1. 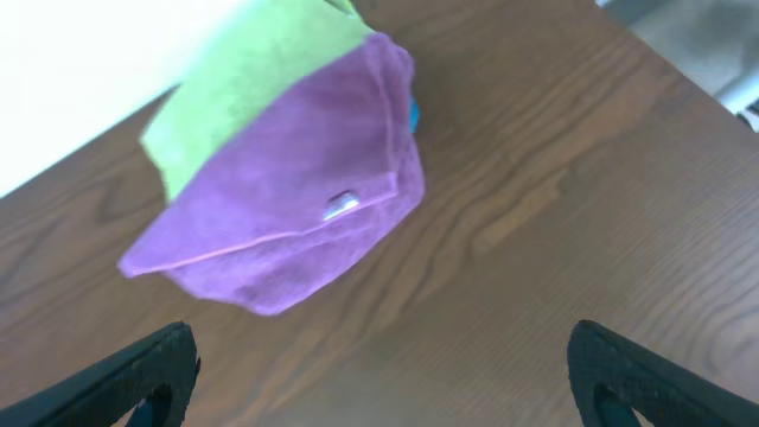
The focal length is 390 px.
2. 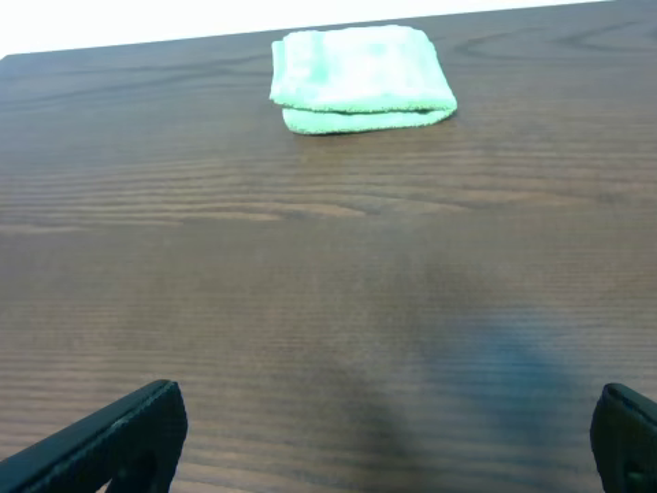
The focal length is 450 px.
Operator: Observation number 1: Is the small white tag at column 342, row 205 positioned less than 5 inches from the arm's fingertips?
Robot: No
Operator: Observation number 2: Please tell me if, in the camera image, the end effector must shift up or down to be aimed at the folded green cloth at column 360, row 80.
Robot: up
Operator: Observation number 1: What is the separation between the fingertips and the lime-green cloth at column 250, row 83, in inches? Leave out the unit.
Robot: 12.5
